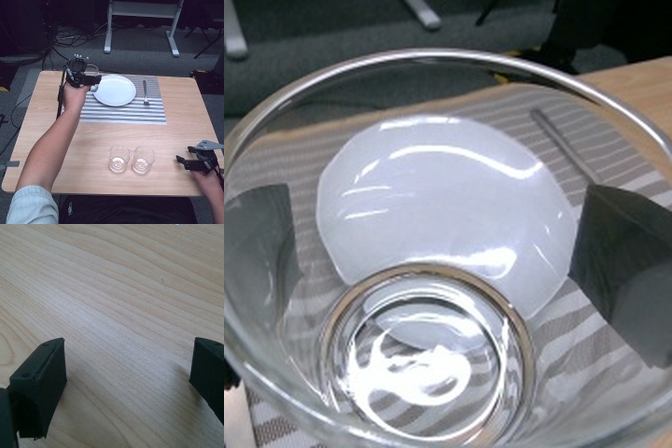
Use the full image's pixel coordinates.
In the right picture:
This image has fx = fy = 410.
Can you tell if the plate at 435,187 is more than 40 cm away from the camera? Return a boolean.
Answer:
false
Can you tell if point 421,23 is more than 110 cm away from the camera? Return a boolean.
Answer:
true
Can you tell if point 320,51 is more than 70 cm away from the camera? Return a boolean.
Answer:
true
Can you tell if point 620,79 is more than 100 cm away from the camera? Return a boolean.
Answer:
false
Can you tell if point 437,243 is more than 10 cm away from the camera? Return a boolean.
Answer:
true
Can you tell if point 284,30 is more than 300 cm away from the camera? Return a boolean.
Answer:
false
